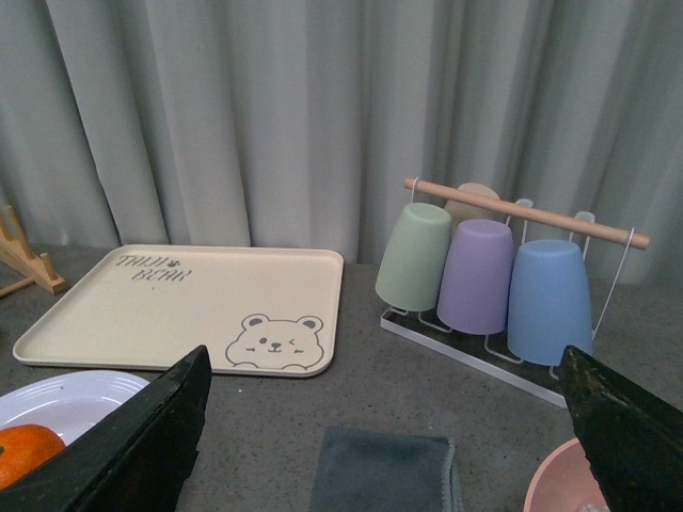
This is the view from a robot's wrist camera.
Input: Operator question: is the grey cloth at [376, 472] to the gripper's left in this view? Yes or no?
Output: No
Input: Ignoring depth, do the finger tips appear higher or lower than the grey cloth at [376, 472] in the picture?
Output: In the picture, the finger tips appear higher than the grey cloth at [376, 472].
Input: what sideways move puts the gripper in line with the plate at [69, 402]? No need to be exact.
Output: 28 centimetres to the left, approximately.
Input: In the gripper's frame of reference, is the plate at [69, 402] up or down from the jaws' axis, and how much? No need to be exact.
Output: Shift 26 centimetres down to line up.
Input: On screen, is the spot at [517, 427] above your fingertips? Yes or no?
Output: No.
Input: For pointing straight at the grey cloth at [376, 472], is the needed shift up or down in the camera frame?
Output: Down.
